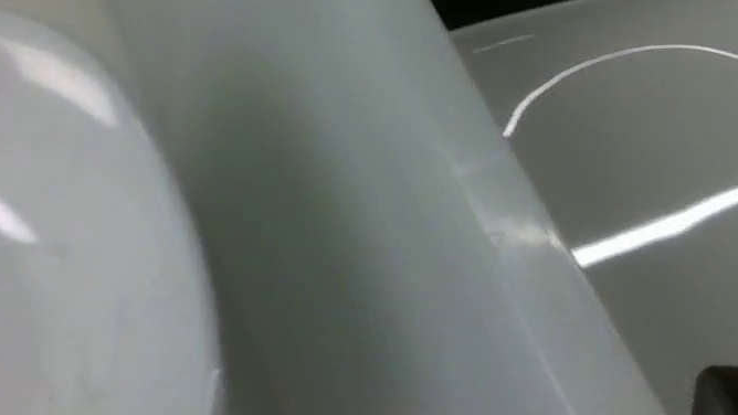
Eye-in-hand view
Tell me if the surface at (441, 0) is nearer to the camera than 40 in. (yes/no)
yes
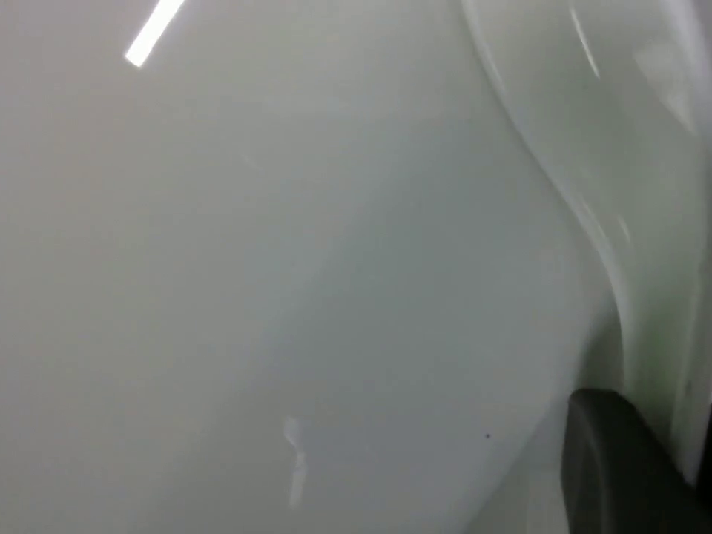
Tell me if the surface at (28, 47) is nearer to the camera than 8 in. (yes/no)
yes
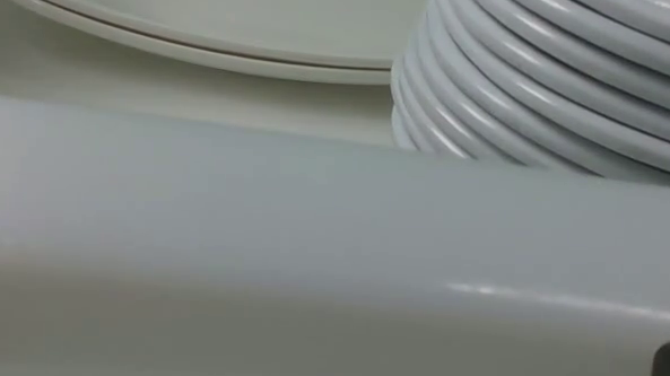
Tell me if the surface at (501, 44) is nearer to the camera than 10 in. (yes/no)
yes
